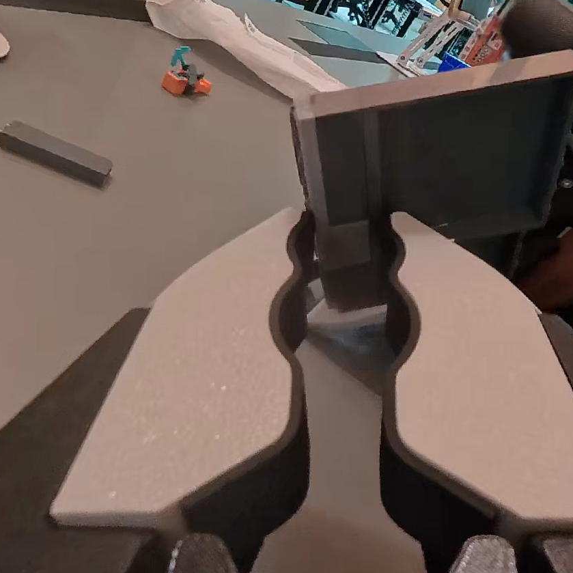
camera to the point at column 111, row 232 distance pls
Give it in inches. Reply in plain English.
That's 10.5 inches.
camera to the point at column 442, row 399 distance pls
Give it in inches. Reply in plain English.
That's 3.0 inches.
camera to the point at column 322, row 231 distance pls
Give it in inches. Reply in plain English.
That's 5.2 inches.
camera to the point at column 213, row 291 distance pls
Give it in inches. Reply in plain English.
That's 3.9 inches.
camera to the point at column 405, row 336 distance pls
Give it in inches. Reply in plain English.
That's 3.9 inches.
